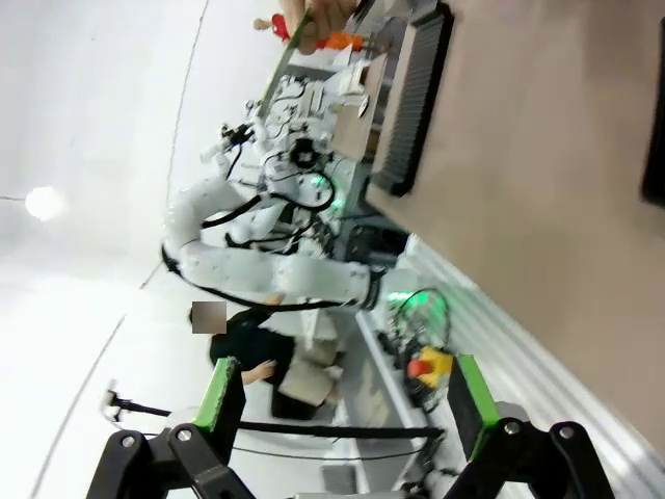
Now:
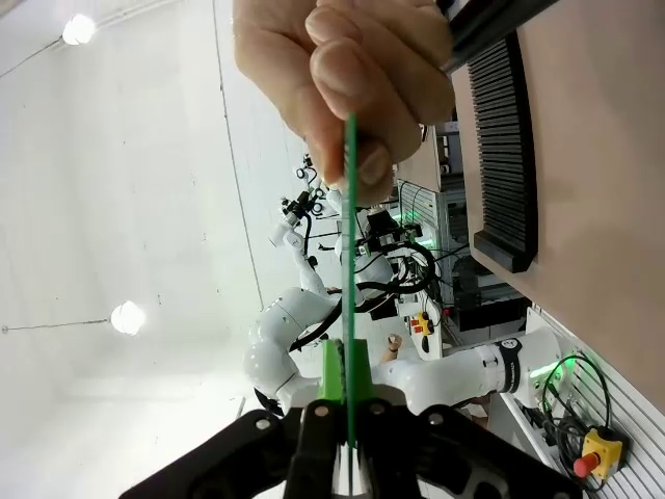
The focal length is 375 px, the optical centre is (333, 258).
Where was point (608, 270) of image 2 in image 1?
[454, 191]
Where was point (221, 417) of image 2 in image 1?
[100, 328]
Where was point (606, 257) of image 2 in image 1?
[455, 182]
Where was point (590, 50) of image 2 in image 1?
[484, 52]
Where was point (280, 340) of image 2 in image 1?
[196, 208]
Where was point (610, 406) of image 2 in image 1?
[450, 334]
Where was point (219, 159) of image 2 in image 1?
[173, 83]
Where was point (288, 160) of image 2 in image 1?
[235, 105]
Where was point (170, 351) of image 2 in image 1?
[67, 255]
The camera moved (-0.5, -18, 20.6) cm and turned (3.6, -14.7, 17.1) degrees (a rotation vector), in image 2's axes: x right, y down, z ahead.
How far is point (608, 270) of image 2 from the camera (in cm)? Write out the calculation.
Same point in image 1: (454, 191)
Lens distortion: too large to triangulate
Depth by eye: about 37.4 cm
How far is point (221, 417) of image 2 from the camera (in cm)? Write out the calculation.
Same point in image 1: (100, 328)
Lens distortion: too large to triangulate
Depth by eye: about 397.3 cm
